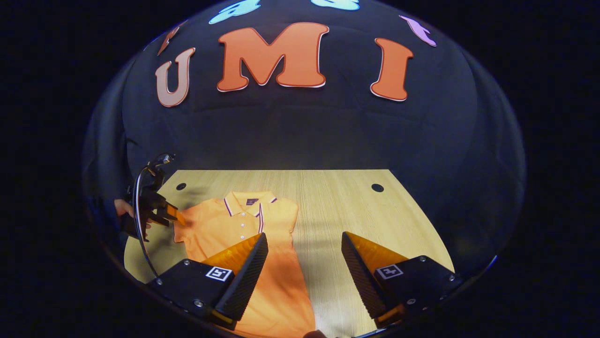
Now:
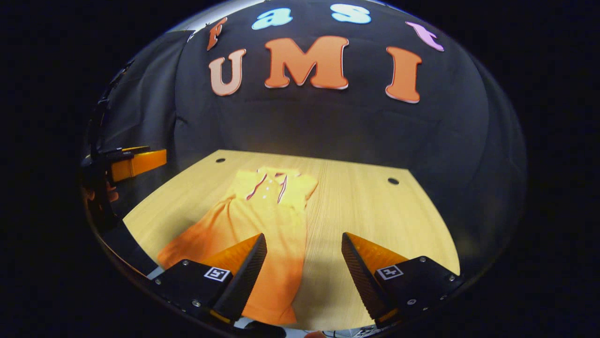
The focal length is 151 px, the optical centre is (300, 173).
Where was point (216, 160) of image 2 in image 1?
[177, 187]
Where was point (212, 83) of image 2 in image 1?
[158, 93]
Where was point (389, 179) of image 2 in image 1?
[373, 186]
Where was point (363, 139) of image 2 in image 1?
[343, 145]
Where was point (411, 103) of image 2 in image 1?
[398, 101]
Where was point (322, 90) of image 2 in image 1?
[292, 90]
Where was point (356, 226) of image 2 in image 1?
hidden
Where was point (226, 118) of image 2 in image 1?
[178, 134]
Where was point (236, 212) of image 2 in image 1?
hidden
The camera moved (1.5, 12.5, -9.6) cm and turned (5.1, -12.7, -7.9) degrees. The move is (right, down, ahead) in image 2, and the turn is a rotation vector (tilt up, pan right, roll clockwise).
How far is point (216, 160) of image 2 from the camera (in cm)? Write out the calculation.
In image 1: (177, 187)
Lens distortion: too large to triangulate
Depth by eye ≈ 71.1 cm
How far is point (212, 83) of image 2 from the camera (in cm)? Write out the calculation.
In image 1: (158, 93)
Lens distortion: too large to triangulate
Depth by eye ≈ 57.8 cm
